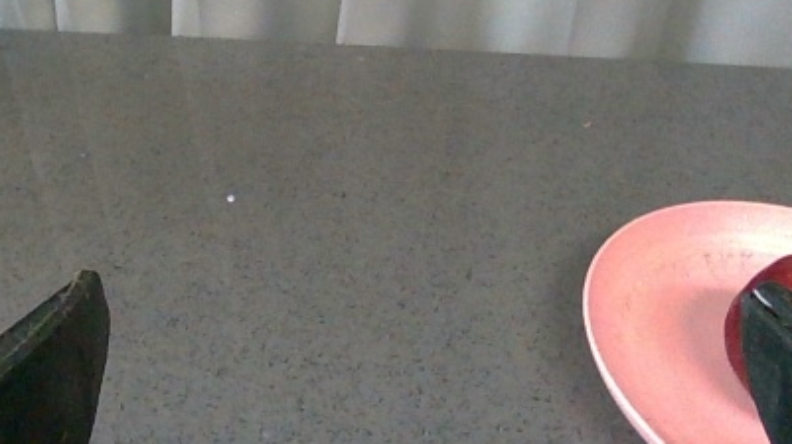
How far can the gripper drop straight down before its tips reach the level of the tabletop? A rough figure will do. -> roughly 24 centimetres
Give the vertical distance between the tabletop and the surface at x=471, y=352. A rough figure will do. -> roughly 0 centimetres
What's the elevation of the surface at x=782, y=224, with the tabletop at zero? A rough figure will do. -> roughly 2 centimetres
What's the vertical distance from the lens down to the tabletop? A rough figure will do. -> roughly 31 centimetres
